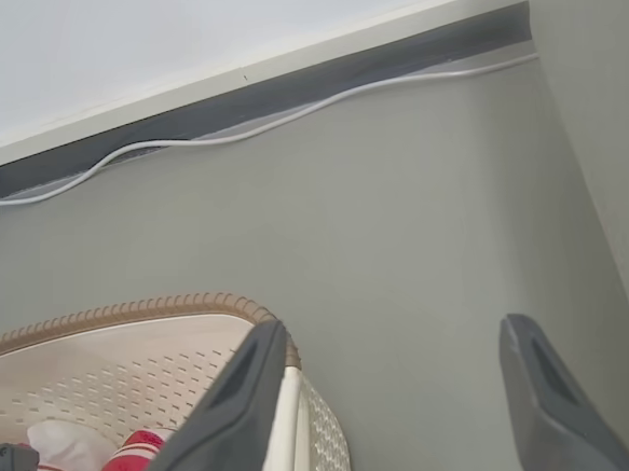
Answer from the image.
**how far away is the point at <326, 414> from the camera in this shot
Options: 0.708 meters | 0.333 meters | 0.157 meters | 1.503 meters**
0.333 meters

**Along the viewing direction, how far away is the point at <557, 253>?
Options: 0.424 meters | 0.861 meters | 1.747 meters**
0.424 meters

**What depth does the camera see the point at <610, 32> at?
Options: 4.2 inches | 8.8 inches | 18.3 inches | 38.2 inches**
8.8 inches

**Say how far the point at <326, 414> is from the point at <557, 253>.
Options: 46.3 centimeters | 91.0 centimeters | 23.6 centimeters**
23.6 centimeters

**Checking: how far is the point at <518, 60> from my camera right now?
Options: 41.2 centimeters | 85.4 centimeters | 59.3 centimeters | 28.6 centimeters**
59.3 centimeters

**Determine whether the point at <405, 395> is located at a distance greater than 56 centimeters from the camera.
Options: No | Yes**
No

